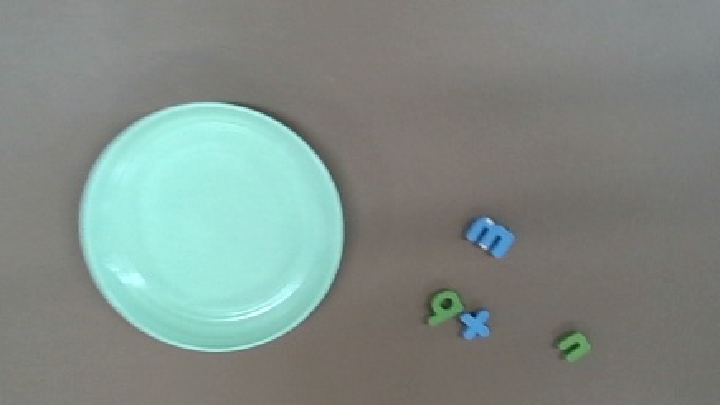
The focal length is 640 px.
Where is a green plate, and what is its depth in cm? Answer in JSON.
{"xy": [212, 210], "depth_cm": 51.4}
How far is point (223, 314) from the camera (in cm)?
53.4
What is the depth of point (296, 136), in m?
0.48
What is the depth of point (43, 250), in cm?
51.3
